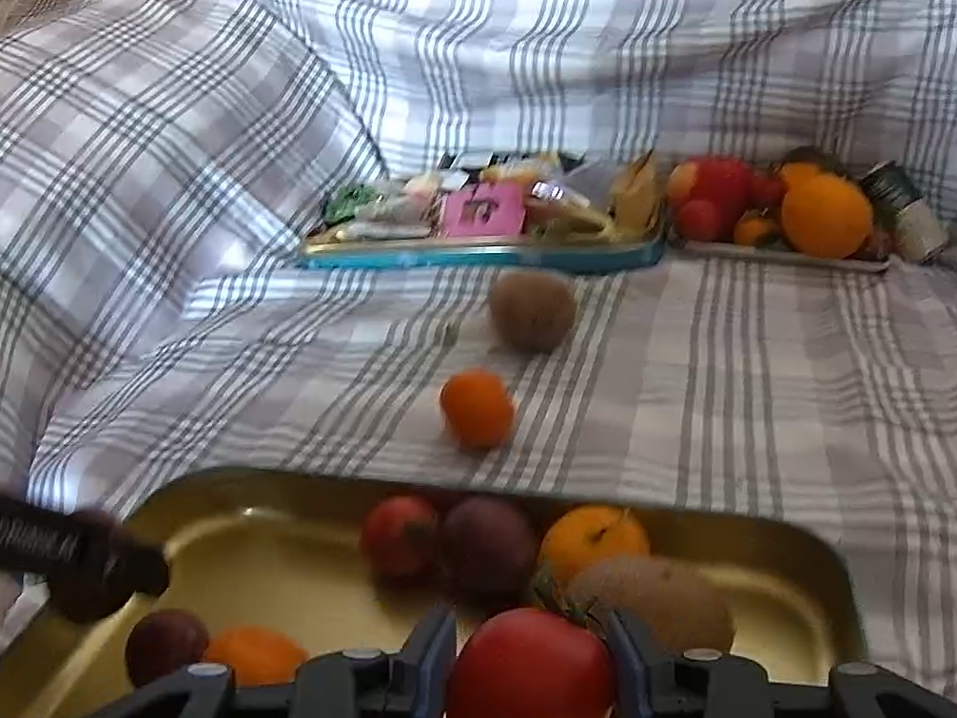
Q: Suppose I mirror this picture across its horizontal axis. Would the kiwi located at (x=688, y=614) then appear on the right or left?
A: right
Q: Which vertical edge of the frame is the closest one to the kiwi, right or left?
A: right
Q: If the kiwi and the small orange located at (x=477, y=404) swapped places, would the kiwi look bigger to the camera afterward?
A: no
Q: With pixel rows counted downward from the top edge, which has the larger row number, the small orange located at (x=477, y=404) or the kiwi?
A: the kiwi
